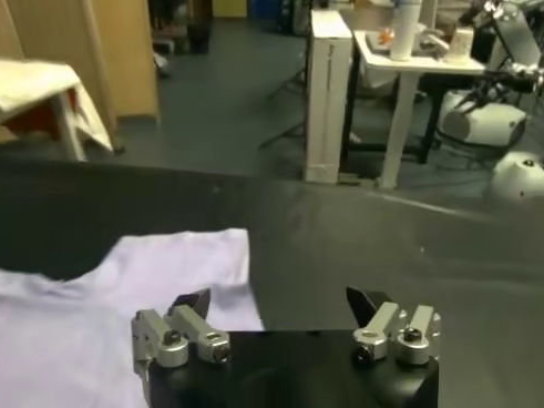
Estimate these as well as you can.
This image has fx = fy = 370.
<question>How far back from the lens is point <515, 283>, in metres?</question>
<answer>Close to 0.391 m.</answer>
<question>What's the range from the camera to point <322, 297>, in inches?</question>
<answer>14.6 in from the camera.</answer>
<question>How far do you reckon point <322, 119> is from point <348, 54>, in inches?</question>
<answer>Just about 8.2 in.</answer>
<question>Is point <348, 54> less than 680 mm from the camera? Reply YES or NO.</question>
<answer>NO</answer>
